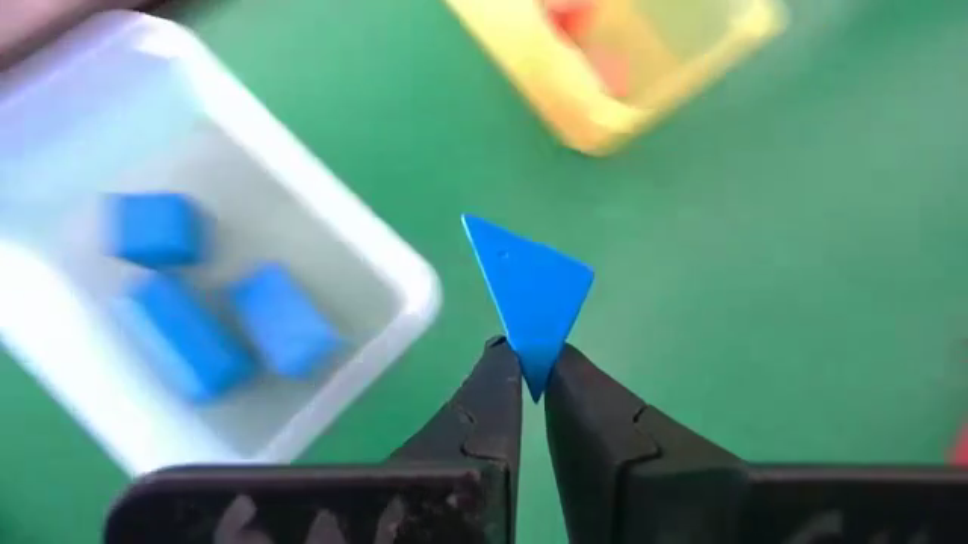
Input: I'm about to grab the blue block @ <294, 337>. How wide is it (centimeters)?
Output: About 3 cm, judging by the image.
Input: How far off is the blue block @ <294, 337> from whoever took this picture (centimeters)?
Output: That's 23 cm.
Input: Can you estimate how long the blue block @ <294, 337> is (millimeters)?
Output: Approximately 57 mm.
